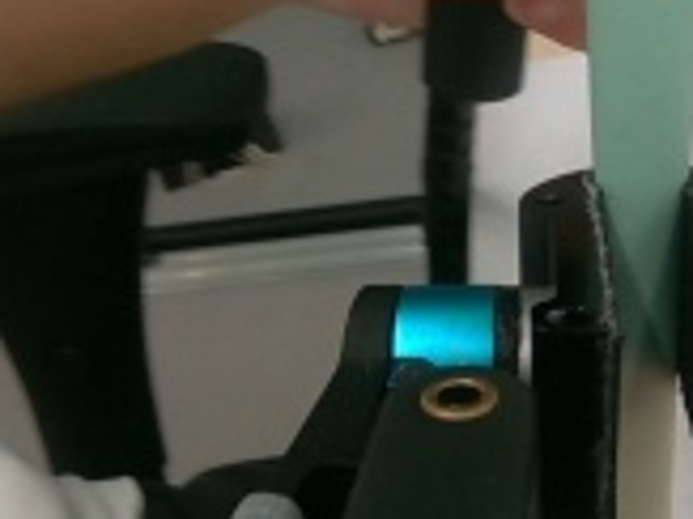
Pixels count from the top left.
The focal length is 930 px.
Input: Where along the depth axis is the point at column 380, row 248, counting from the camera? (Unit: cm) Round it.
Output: 149cm.
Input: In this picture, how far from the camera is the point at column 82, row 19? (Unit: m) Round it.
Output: 0.32m.
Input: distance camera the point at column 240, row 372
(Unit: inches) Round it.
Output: 54in.
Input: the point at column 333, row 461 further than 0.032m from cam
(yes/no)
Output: Yes.
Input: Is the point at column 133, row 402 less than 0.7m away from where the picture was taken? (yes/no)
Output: Yes.
